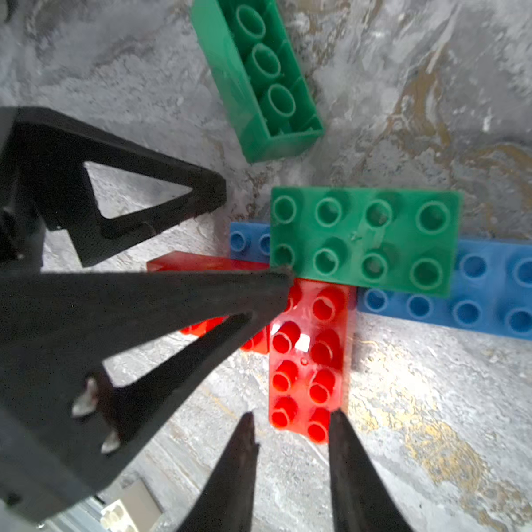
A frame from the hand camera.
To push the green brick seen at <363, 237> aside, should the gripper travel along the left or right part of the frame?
Right
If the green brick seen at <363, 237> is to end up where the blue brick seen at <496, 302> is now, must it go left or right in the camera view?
Right
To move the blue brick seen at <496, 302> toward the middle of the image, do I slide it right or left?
Left
